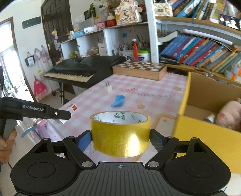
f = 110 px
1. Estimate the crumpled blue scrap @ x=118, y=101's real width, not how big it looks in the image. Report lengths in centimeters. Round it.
3 cm
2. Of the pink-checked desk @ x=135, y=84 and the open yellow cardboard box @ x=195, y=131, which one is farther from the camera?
The pink-checked desk
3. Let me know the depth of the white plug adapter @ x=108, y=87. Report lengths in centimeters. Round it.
47 cm
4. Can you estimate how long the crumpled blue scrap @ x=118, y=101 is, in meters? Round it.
0.05 m
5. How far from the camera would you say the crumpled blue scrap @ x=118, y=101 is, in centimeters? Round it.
38 cm
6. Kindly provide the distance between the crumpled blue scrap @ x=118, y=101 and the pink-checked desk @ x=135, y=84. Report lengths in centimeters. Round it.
17 cm
